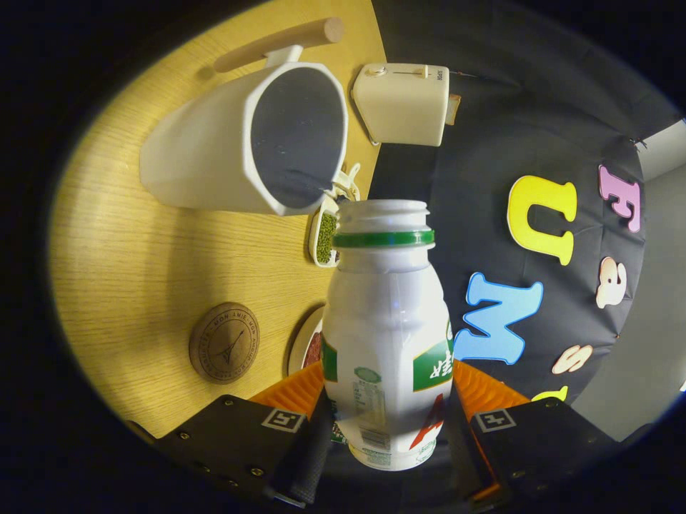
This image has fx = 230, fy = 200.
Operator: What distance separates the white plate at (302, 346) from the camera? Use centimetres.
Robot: It's about 30.3 centimetres away.
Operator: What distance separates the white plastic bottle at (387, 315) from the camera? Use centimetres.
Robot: It's about 7.4 centimetres away.
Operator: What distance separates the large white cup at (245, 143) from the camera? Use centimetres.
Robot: It's about 5.8 centimetres away.
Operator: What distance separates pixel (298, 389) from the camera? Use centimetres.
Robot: It's about 9.7 centimetres away.
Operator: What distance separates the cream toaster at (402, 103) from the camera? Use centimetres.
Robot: It's about 30.8 centimetres away.
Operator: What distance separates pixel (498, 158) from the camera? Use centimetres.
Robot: It's about 61.1 centimetres away.
